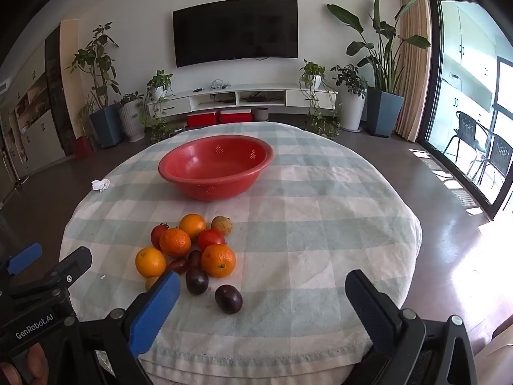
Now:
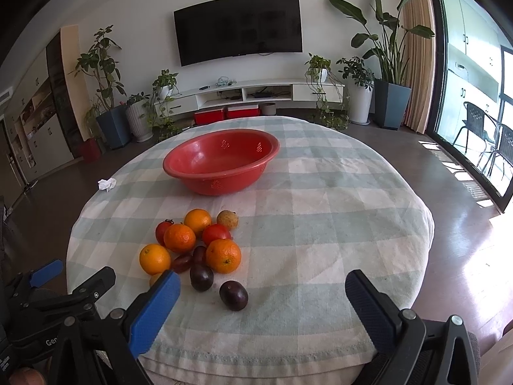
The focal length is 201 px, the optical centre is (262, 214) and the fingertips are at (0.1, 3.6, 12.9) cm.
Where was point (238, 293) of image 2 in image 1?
[233, 296]
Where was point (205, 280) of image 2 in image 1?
[201, 283]
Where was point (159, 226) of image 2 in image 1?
[154, 229]
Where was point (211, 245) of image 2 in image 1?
[207, 250]
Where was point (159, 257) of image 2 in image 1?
[155, 260]
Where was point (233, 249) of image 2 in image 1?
[228, 254]
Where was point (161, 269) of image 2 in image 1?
[156, 273]
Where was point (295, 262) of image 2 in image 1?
[287, 267]
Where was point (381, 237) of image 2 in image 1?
[370, 244]
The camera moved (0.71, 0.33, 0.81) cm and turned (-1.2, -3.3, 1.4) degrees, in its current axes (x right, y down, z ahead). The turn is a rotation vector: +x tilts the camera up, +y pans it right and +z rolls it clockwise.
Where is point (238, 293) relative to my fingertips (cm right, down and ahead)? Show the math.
Match in image 1: (233, 296)
Lens distortion: small
Corrected for the turn = (233, 296) rotated by (1.2, 3.3, -1.4) degrees = (247, 291)
Parallax in x = 247 - 238 = 9 px, too small to triangulate
Depth ≈ 17.4 cm
Right of the camera ≈ -2.2 cm
Down from the camera ≈ 7.2 cm
From the fingertips = (right, down, depth) - fingertips = (-2.2, 7.2, 17.4) - (0.1, 3.6, 12.9) = (-2.3, 3.6, 4.5) cm
Is that point where the fingertips would close? no
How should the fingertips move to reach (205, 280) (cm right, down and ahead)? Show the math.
Match in image 1: (201, 283)
Lens distortion: small
Corrected for the turn = (201, 283) rotated by (1.2, 3.3, -1.4) degrees = (215, 279)
Parallax in x = 215 - 205 = 10 px
Pixels from centre = 215 - 262 = -47 px
Depth = (focal length · move right - pixels from centre · move ahead) / parallax = (201 · 0.71 - (-47) · 0.81) / 10 = (142.71 - (-38.07)) / 10 = 180.78 / 10 = 18.1 cm
Right of the camera ≈ -5.4 cm
Down from the camera ≈ 6.3 cm
From the fingertips = (right, down, depth) - fingertips = (-5.4, 6.3, 18.1) - (0.1, 3.6, 12.9) = (-5.5, 2.7, 5.2) cm
Is that point where the fingertips would close? no
